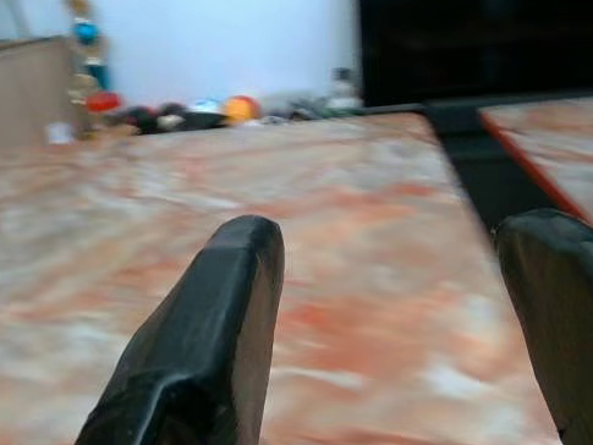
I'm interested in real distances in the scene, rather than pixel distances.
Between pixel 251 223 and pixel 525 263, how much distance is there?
51 mm

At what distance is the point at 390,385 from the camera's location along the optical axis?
31.6 centimetres

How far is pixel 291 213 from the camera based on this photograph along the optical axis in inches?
22.91

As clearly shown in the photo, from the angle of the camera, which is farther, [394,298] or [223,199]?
[223,199]

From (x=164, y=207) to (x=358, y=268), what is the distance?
0.308 meters

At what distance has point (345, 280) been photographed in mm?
436

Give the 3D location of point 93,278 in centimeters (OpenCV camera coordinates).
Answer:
(-20.2, 5.6, 49.8)

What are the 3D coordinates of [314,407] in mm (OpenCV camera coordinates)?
(12, 118, 307)

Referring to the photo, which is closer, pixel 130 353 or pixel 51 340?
pixel 130 353

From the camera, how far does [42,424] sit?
1.067 feet

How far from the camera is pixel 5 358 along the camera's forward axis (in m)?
0.394

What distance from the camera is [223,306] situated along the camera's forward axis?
6.4cm

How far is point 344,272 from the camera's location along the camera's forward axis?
1.474 feet

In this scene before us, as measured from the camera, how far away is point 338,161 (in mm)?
745

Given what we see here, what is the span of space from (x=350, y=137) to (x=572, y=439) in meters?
0.813

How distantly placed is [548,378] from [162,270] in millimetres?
452

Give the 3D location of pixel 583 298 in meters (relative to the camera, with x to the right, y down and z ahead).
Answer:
(0.040, 0.011, 0.066)

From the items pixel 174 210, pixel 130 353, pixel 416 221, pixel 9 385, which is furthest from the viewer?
pixel 174 210

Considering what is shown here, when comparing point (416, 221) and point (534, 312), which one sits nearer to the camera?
point (534, 312)

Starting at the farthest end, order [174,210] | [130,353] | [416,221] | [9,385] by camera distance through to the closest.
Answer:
1. [174,210]
2. [416,221]
3. [9,385]
4. [130,353]

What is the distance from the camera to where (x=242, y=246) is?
0.080 m

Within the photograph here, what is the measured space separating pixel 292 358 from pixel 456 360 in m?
0.115

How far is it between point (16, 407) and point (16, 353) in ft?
0.221
